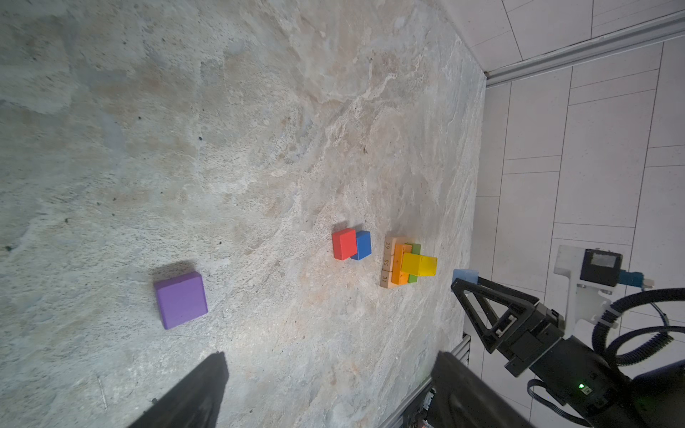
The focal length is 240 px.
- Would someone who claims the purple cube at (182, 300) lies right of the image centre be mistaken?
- yes
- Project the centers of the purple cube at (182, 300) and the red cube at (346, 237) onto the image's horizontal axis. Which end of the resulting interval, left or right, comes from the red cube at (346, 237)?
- right
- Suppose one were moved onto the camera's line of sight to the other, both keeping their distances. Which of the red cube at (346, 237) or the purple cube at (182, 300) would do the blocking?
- the purple cube
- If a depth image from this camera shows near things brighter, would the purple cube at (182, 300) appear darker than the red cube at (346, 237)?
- no
